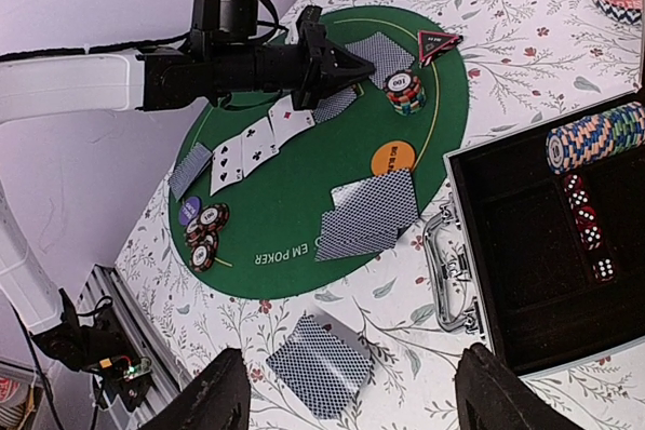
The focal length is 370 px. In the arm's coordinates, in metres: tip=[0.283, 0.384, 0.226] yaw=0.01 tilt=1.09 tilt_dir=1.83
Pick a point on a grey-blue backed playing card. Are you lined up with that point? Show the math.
Grey-blue backed playing card: at (325, 373)
Spot straight below the gripper: (472, 376)
Gap right in the picture ≈ -0.125 m
Gap up in the picture ≈ 0.014 m
Picture right, in the arm's axes = (cos(yaw), sin(yaw)) = (cos(0.01), sin(0.01)) = (1.000, 0.010)
Picture up, in the arm's axes = (-sin(yaw), cos(yaw)) = (-0.010, 1.000)
Move = gap right × picture right + gap up × picture up = -0.125 × (1.000, 0.010) + 0.014 × (-0.010, 1.000) = (-0.125, 0.013) m
New position = tip + move = (0.283, 0.384) + (-0.125, 0.013) = (0.158, 0.397) m
Length of the move = √((-0.125)² + 0.013²) = 0.126 m
Lined up (within 0.02 m)? 0.126 ≥ 0.02, so no
